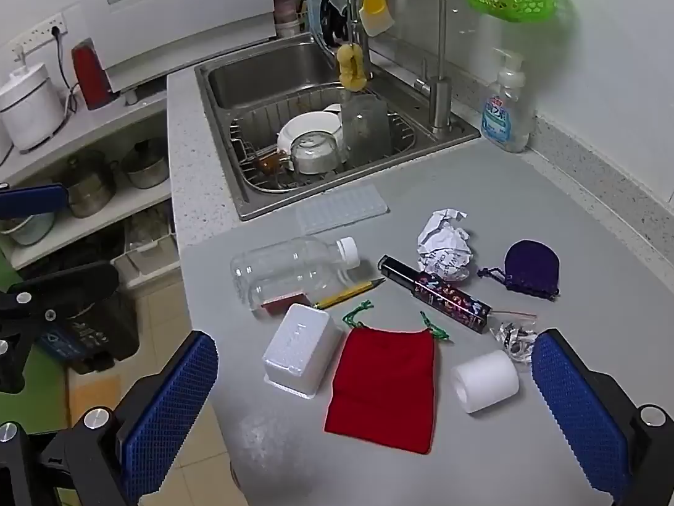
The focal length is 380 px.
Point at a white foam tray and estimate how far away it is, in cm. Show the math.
Pixel: (301, 349)
Edge pixels: (274, 334), (332, 365)
Size in pixels = √((332 − 274)² + (365 − 334)²) = 66 px
True size ≈ 5.8 cm
Distance from the camera = focal length × true size / size in pixels = 380 × 5.8 / 66 = 33.4 cm
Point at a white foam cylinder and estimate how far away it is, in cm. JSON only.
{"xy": [486, 380], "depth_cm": 27.4}
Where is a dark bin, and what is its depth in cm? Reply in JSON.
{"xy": [94, 337], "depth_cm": 104.7}
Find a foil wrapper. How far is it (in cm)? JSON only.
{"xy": [517, 337], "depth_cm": 32.6}
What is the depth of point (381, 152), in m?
0.61
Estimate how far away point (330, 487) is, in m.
0.25
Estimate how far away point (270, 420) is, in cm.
29.4
